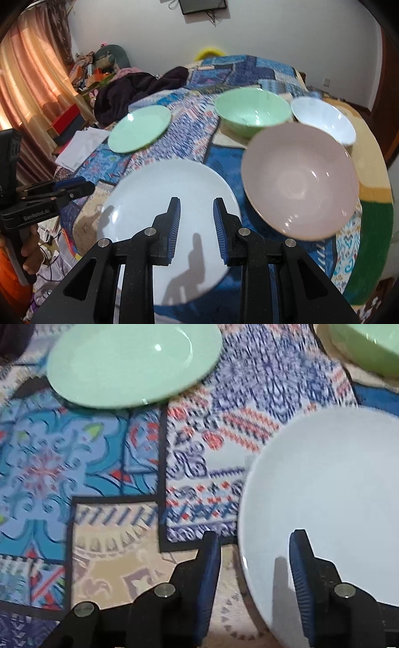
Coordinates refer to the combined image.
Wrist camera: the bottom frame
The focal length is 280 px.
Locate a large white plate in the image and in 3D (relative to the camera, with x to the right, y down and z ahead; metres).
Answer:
(364, 512), at (0.100, 0.018, 0.146)

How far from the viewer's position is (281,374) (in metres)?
0.20

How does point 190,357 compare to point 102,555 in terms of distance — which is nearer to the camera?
point 102,555

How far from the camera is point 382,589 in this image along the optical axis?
12.2 cm

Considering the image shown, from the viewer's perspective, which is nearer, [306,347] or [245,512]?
[245,512]

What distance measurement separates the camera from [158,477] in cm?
18.2

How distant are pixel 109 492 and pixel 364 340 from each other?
0.25 metres

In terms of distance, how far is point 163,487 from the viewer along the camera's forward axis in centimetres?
17.8

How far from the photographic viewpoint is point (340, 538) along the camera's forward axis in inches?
5.53

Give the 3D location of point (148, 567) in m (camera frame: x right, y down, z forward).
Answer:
(-0.031, 0.048, 0.154)

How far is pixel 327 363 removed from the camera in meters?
0.21

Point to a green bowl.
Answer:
[374, 336]

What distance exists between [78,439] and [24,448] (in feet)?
0.17

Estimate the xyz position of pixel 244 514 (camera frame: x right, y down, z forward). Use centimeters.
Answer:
(2.2, 1.4, 13.2)

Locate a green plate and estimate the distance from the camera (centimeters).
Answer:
(134, 353), 23.9 centimeters

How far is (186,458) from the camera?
0.18m

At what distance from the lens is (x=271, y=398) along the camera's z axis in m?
0.19

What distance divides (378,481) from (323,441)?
48 mm

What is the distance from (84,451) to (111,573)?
8.9cm

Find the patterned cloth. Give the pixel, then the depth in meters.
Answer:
(114, 494), 0.177 meters

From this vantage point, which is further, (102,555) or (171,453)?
(171,453)
